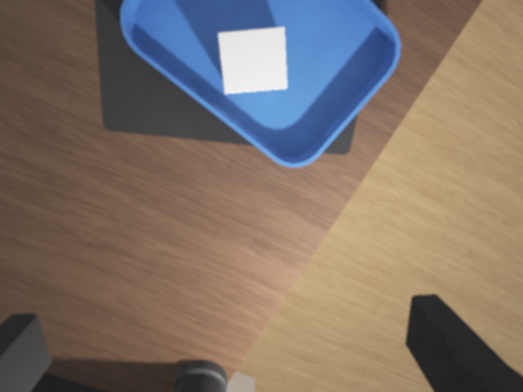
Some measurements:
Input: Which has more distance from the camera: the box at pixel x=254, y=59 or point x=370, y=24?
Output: point x=370, y=24
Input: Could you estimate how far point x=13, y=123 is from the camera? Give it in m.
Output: approx. 0.401 m
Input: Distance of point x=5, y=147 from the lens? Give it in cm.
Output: approx. 41.1 cm
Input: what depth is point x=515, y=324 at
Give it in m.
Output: approx. 1.766 m
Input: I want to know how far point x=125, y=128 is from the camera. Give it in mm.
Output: approx. 407 mm
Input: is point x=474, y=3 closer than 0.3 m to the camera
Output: no
